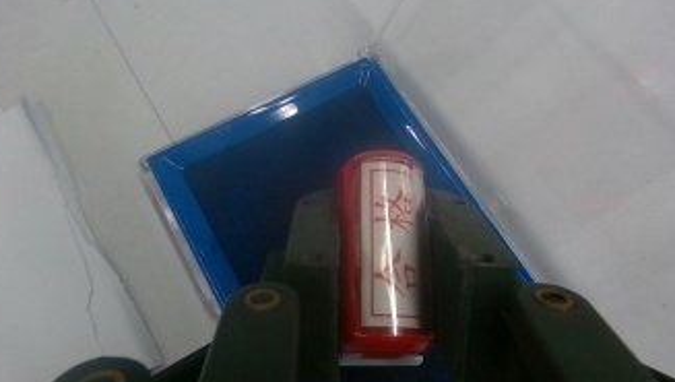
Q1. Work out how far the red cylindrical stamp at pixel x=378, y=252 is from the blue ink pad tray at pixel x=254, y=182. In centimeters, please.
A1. 6.3 centimeters or so.

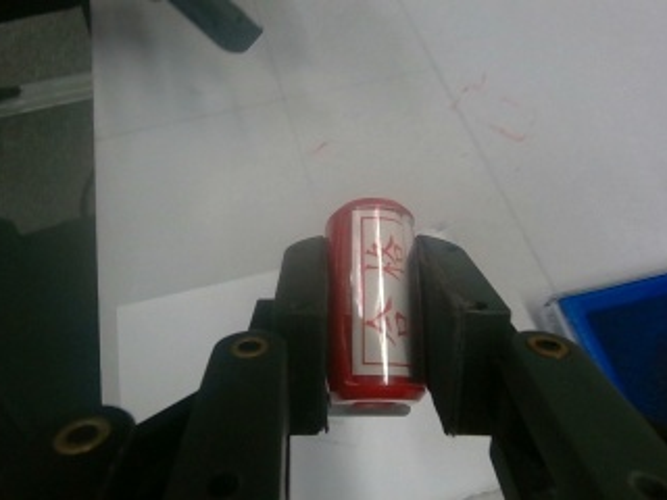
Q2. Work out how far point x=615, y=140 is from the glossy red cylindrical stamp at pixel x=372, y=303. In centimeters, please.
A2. 22.0 centimeters or so.

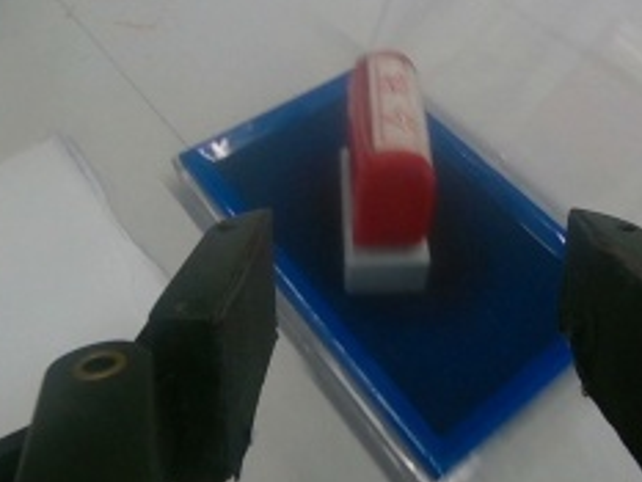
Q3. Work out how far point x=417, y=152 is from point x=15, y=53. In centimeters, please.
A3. 20.4 centimeters or so.

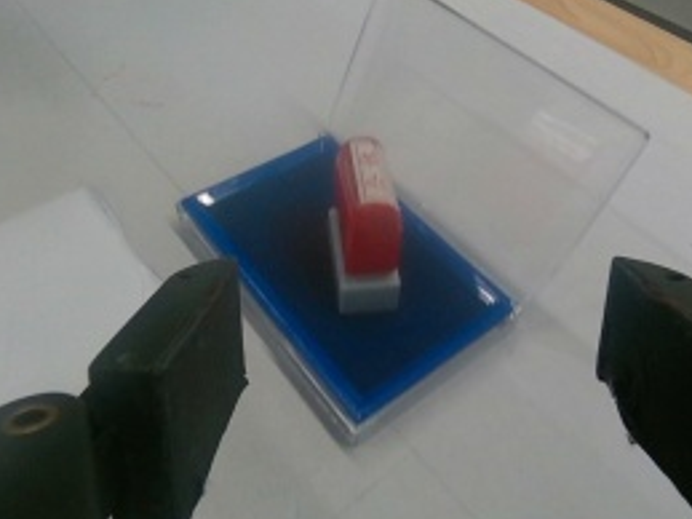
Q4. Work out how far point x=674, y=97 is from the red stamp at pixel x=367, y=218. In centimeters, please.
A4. 27.3 centimeters or so.

